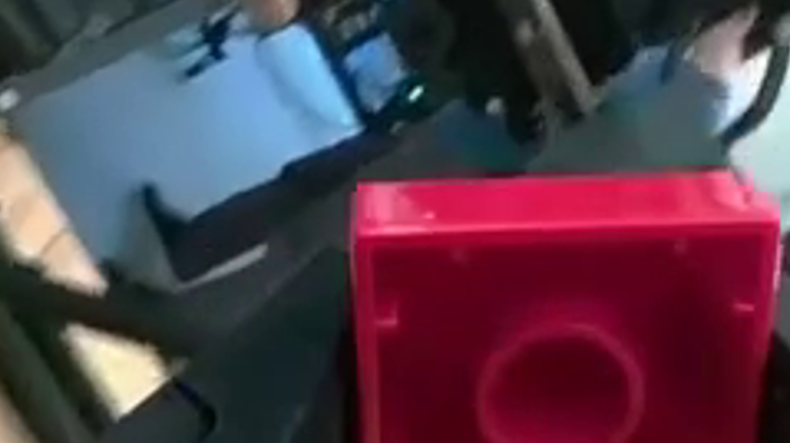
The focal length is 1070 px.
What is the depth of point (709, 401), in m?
0.08
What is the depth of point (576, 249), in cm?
7.8
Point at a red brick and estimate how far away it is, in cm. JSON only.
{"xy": [560, 431], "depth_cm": 8.2}
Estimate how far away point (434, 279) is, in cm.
7.9
